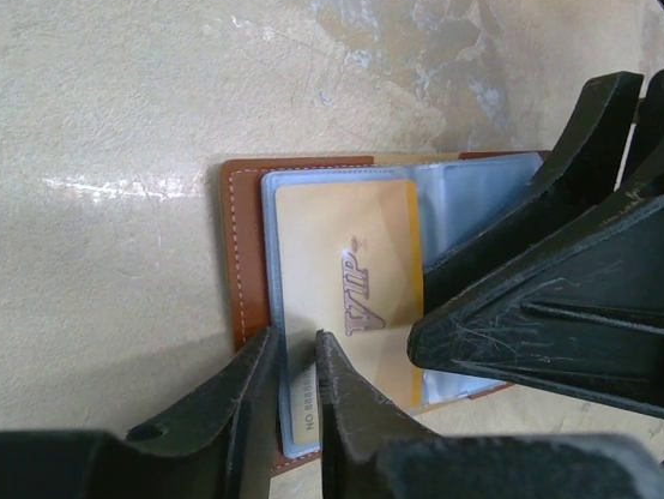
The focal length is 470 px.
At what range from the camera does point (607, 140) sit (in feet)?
0.546

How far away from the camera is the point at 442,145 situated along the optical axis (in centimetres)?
19.4

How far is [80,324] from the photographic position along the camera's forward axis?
123 mm

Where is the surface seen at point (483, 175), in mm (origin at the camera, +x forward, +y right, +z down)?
(183, 59, -28)

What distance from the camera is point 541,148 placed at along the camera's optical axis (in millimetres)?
231

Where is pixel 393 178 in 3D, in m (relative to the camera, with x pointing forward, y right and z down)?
(0.163, 0.021, -0.024)

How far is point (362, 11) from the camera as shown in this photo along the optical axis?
0.171 metres

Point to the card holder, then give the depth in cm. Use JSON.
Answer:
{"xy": [240, 248], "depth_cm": 14.2}

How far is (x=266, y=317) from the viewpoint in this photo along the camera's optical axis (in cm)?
14.7

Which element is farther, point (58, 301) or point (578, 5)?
point (578, 5)

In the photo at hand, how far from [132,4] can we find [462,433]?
0.209m

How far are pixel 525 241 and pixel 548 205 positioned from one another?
15 millimetres

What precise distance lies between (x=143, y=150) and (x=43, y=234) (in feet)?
0.113

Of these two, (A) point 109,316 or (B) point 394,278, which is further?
(B) point 394,278

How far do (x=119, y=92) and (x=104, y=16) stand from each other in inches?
0.79

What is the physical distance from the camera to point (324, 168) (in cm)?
15.4

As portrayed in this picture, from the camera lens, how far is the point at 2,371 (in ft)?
0.371

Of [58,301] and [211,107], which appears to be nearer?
[58,301]
